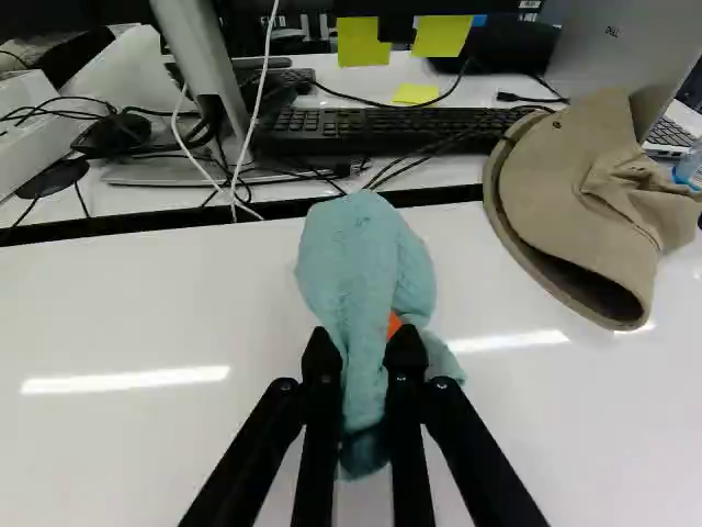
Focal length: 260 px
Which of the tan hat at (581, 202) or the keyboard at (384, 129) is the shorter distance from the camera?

The tan hat

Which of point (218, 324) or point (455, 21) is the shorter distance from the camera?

Point (218, 324)

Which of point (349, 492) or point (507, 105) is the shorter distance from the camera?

Point (349, 492)

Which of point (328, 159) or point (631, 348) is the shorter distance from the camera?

Point (631, 348)

